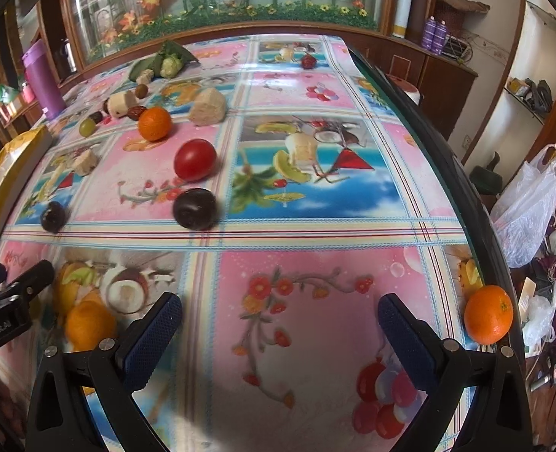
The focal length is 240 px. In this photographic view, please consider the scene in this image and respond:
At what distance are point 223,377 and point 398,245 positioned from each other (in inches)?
4.89

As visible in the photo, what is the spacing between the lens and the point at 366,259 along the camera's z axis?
0.13m

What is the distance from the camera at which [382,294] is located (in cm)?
11.5

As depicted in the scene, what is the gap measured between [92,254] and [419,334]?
19.4 centimetres

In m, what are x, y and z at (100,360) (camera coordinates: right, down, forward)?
(-0.059, 0.044, 0.051)

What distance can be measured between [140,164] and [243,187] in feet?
0.34

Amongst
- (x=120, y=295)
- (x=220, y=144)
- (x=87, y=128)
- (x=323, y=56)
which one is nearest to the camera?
(x=120, y=295)

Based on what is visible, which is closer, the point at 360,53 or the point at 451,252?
the point at 451,252

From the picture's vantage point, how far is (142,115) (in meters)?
0.18

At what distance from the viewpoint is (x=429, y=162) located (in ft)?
0.59

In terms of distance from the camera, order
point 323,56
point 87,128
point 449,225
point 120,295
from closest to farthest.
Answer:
point 120,295 < point 449,225 < point 87,128 < point 323,56

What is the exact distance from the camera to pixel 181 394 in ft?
0.28

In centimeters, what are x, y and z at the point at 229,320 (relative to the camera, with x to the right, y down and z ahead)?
(-2.4, 4.7, 10.9)

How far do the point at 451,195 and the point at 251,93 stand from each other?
0.24m

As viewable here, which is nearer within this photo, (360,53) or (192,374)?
(192,374)

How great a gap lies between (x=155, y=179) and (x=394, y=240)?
0.590 feet

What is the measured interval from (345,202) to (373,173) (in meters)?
0.04

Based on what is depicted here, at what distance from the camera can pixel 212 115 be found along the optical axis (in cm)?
19.6

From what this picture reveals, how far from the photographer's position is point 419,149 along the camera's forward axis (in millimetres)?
192

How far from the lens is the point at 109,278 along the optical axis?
11.9 cm

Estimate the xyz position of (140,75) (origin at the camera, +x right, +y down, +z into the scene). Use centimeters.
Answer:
(-24.9, -27.3, 30.5)

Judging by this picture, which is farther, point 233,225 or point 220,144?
point 220,144

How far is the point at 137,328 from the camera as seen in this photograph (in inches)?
2.84
